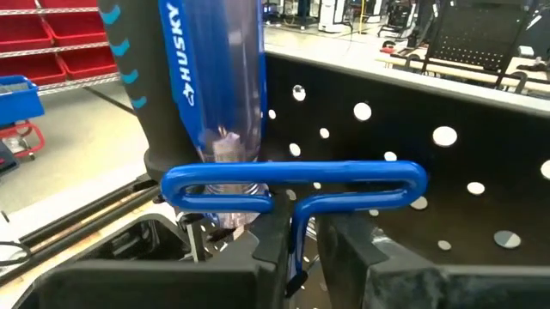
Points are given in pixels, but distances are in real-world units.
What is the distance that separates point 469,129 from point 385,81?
1.38 inches

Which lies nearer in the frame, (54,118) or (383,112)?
(383,112)

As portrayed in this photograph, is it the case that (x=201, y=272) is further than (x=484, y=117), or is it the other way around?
(x=484, y=117)

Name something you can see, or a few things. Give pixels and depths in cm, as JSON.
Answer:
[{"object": "blue-and-black screwdriver", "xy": [186, 77], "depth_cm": 11.3}]

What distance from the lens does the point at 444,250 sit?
12.4 centimetres

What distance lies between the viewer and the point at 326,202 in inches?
3.35

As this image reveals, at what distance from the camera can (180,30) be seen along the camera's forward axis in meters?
0.103

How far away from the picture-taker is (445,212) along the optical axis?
117 millimetres

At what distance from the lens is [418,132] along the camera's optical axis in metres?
0.111

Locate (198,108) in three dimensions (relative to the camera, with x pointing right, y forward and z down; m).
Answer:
(-0.033, 0.118, -0.020)

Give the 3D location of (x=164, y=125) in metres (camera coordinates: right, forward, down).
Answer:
(-0.066, 0.163, -0.018)

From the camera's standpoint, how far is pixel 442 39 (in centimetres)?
179.1

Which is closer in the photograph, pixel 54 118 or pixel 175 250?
pixel 175 250

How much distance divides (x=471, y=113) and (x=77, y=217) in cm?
64.3

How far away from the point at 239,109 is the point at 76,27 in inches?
134.53

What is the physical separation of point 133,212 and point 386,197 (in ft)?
1.921

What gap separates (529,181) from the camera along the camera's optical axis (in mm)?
94

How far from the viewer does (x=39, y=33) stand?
8.177 ft
